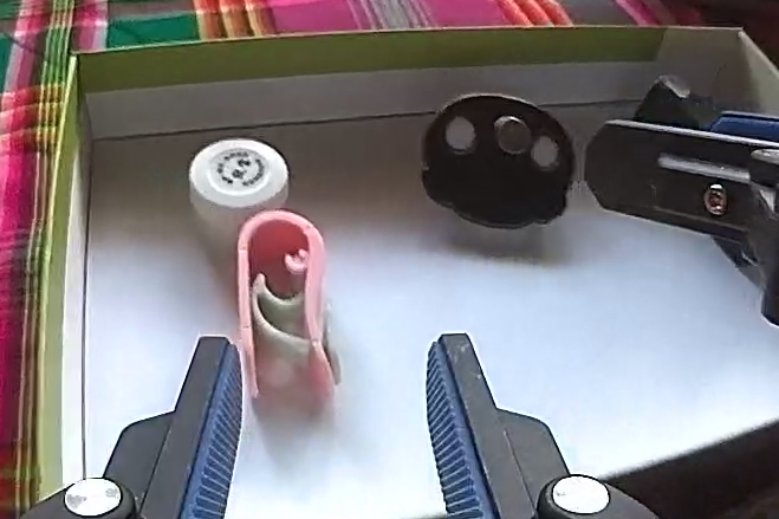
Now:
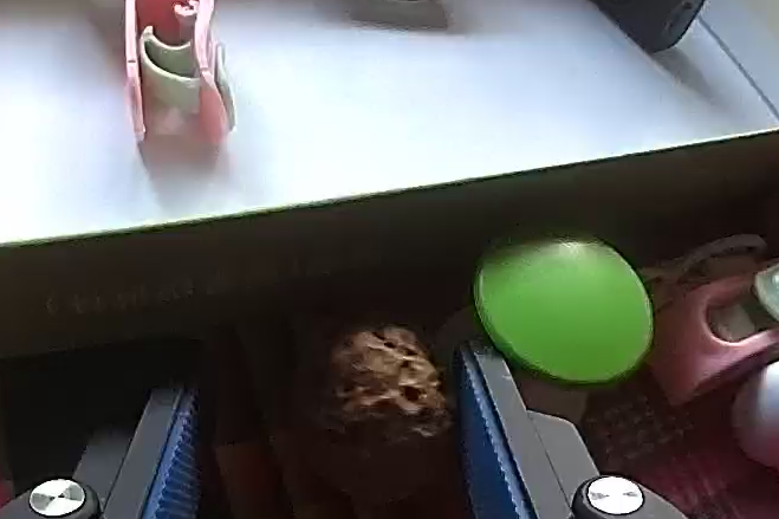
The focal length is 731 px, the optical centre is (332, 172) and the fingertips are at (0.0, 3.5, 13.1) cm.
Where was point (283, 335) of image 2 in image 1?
out of view
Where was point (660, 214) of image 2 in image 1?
[731, 461]
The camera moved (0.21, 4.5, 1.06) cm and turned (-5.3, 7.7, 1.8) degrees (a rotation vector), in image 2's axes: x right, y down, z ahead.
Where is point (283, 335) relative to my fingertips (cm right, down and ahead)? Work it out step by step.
In image 1: out of view, so can't triangulate
Estimated depth ≈ 13.9 cm
Right of the camera = (x − centre x) × depth / focal length = (283 − 332) × 13.9 / 731 = -0.9 cm
Down from the camera = (y − centre y) × depth / focal length = (335 − 172) × 13.9 / 731 = 3.1 cm
From the fingertips = (right, down, depth) − fingertips = (-0.9, 3.1, 13.9) − (0.0, 3.5, 13.1) = (-0.9, -0.4, 0.8) cm
Between the fingers? maybe
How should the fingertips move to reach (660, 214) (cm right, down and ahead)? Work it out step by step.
In image 1: (731, 461)
Lens distortion: too large to triangulate
Estimated depth ≈ 15.6 cm
Right of the camera ≈ 7.5 cm
Down from the camera ≈ 1.0 cm
From the fingertips = (right, down, depth) − fingertips = (7.5, 1.0, 15.6) − (0.0, 3.5, 13.1) = (7.5, -2.5, 2.5) cm
Between the fingers? no
